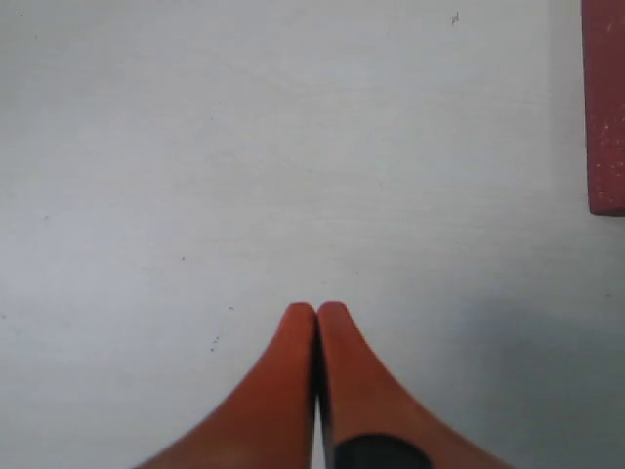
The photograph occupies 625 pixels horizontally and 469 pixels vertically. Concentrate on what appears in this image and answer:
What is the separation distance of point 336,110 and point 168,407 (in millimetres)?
166

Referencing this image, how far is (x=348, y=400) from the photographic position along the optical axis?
0.245 ft

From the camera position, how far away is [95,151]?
9.39 inches

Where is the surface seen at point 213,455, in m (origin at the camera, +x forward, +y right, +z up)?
(0.060, -0.012, -0.030)

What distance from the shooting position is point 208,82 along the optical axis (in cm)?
24.8

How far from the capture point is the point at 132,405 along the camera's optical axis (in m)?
0.22

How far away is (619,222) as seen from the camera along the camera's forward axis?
25.1 cm

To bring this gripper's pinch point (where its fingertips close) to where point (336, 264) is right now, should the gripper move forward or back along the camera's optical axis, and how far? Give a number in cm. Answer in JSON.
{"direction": "forward", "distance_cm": 12.0}

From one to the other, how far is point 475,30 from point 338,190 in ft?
0.38

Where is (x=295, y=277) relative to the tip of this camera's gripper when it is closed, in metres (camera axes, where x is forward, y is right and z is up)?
(0.118, -0.009, 0.000)

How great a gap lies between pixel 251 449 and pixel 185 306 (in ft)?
0.59

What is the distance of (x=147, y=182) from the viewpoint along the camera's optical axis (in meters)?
0.24

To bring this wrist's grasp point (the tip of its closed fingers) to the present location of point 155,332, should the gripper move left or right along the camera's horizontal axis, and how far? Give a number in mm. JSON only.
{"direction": "left", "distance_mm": 75}

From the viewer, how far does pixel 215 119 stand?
0.24 m

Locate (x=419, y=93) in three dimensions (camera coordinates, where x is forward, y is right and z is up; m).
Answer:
(0.255, 0.057, 0.063)

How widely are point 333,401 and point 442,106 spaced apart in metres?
0.21

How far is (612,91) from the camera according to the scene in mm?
239

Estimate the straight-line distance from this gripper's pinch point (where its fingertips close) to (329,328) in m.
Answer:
0.02

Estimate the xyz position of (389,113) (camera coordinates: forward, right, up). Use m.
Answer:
(0.252, 0.041, 0.052)

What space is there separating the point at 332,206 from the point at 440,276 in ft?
0.21

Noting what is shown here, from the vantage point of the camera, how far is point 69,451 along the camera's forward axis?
0.719ft

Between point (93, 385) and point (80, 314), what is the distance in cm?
3.3
